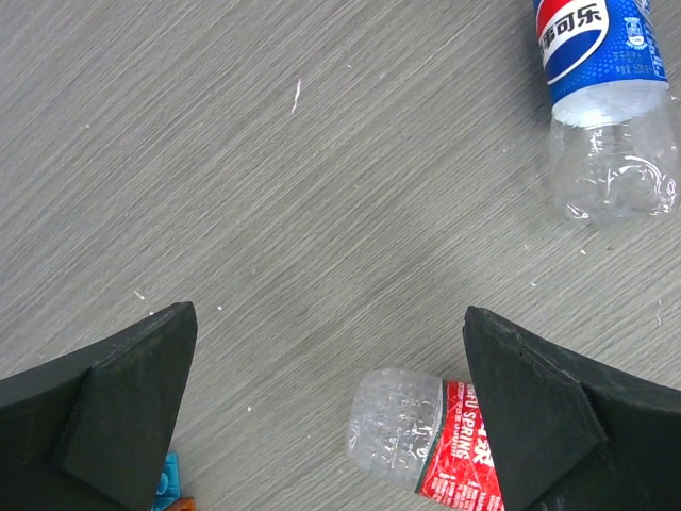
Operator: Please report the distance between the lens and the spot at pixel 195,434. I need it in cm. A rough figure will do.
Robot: 32 centimeters
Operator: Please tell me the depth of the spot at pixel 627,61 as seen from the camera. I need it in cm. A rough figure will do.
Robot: 23 centimeters
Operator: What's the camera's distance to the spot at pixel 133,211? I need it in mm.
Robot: 350 millimeters
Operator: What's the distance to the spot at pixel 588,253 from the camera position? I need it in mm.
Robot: 276 millimeters
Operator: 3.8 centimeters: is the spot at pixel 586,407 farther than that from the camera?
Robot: Yes
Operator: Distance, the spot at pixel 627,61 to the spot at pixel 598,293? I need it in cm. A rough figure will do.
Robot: 13 centimeters
